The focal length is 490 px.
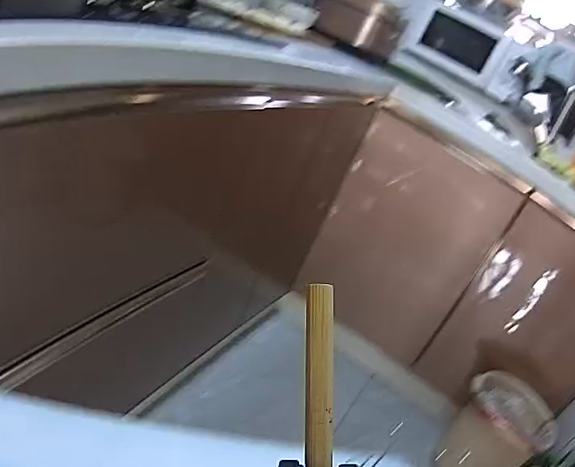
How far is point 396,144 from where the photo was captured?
126.2 centimetres

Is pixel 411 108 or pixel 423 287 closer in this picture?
pixel 411 108

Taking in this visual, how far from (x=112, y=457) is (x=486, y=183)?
1.064 meters

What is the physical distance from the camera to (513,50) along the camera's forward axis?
148.3 centimetres

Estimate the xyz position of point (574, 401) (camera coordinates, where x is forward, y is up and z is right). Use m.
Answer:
(1.142, -0.431, 0.804)

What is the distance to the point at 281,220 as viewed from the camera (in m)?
1.116

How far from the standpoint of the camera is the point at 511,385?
1.202 m

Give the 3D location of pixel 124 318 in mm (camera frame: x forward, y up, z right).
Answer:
(712, -120, -250)

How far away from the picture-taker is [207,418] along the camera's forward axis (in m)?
1.074

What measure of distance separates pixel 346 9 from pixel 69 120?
1277mm

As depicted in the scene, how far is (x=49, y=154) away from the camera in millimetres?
427

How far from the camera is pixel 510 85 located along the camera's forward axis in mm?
1516

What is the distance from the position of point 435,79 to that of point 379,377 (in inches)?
41.61

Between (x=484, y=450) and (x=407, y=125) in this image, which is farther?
(x=407, y=125)

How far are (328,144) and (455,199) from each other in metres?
0.380

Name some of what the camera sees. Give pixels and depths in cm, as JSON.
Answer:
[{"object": "pale chopstick", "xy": [319, 378], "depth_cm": 11.8}]

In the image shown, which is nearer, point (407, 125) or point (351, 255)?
point (407, 125)

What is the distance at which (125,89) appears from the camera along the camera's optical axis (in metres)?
0.469
